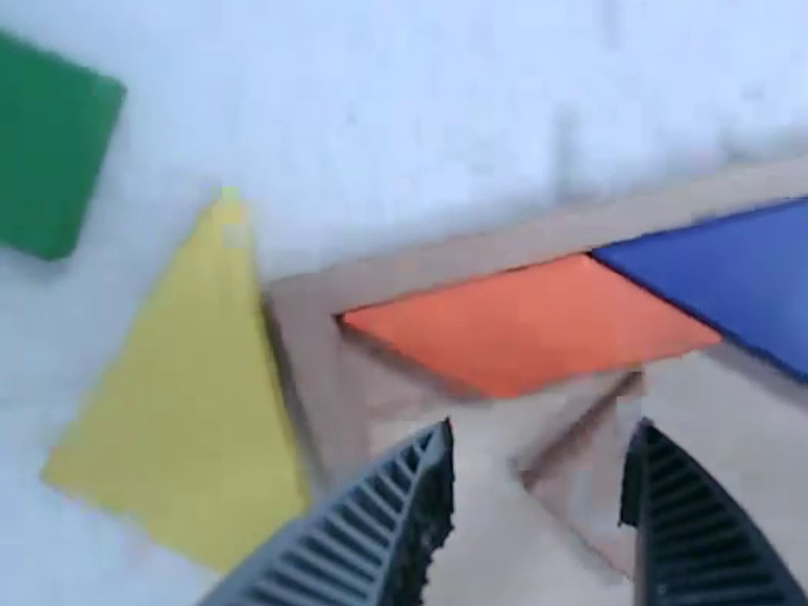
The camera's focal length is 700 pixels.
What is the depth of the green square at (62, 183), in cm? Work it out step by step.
Real size ≈ 3.5 cm
Opposite edges: (62, 57), (62, 256)
Size in pixels = 256 − 57 = 199 px
Distance = focal length × real size ÷ size in pixels = 700 × 3.5 ÷ 199 = 12.3 cm
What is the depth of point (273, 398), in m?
0.14
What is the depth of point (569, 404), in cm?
14.3
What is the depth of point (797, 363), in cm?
13.8
